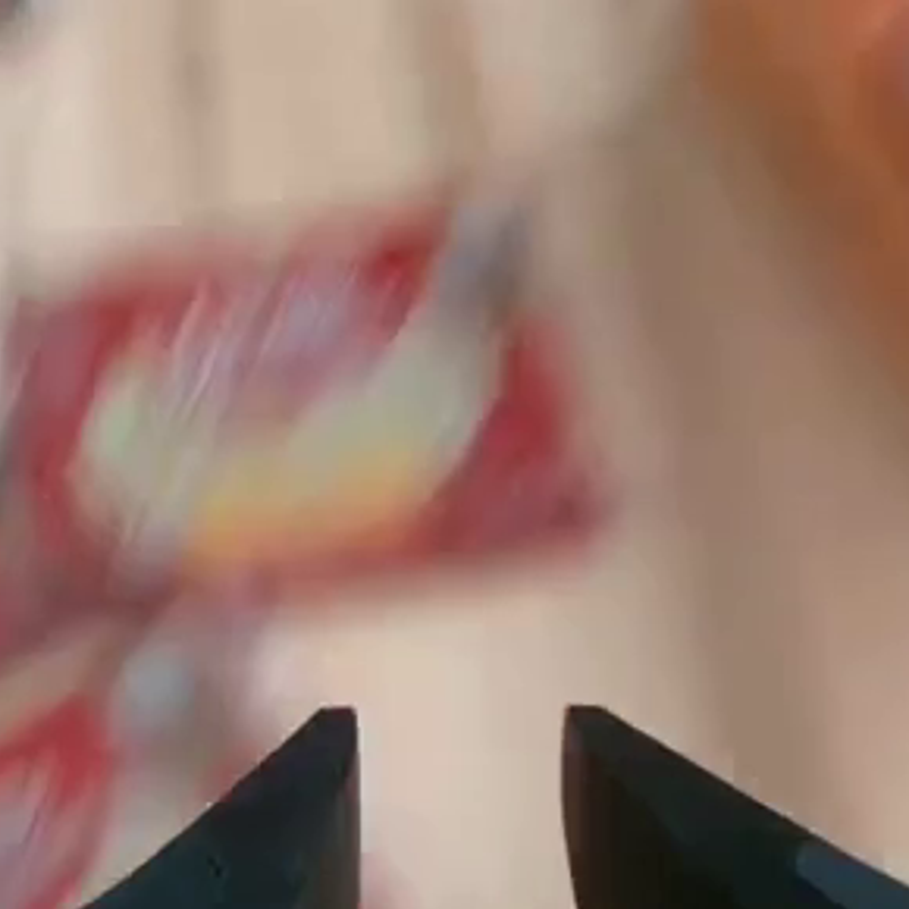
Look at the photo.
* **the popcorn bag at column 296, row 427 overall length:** 15.8 centimetres
